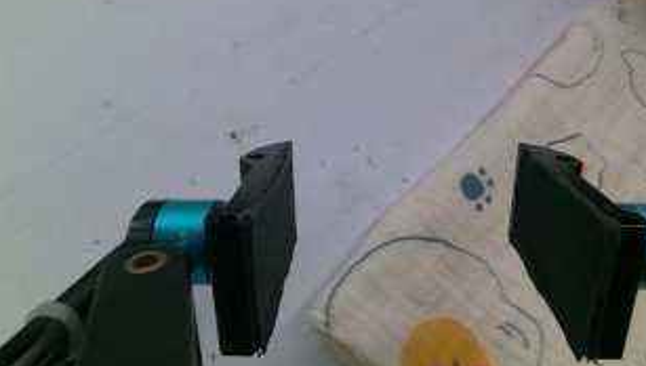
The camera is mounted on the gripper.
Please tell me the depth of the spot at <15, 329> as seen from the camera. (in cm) Estimated at 15.1cm.
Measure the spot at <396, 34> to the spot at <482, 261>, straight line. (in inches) About 5.3in.
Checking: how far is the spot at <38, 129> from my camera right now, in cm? Around 19.3cm.
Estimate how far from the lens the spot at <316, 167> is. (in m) Looks like 0.192m.
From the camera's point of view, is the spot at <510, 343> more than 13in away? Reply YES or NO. NO
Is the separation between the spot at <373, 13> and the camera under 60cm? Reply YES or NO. YES
